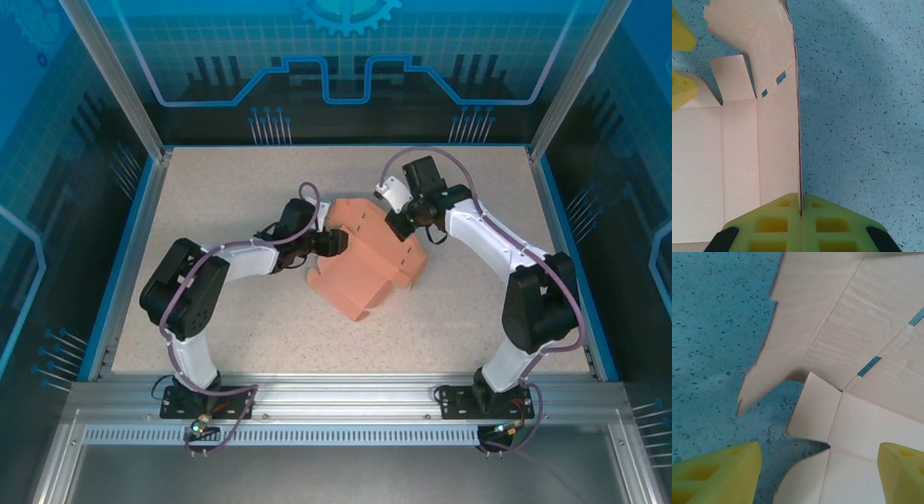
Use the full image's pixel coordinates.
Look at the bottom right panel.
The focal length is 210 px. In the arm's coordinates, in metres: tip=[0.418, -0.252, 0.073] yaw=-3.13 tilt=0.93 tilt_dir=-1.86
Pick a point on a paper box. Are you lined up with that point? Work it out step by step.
Paper box: at (895, 346)
Going straight down, the gripper lands at: (787, 456)
Gap right in the image ≈ 0.040 m
Gap up in the image ≈ 0.057 m
Image right, in the arm's axes = (cos(yaw), sin(yaw)) = (cos(-3.13), sin(-3.13)) = (-1.000, -0.012)
Image up, in the arm's axes = (-sin(yaw), cos(yaw)) = (0.012, -1.000)
Move = gap right × image right + gap up × image up = 0.040 × (-1.000, -0.012) + 0.057 × (0.012, -1.000) = (-0.039, -0.057) m
Target = tip + move = (0.418, -0.252) + (-0.039, -0.057) = (0.379, -0.309) m
Distance to move = √((-0.039)² + (-0.057)²) = 0.069 m
Lined up (within 0.02 m)? 0.069 ≥ 0.02, so no
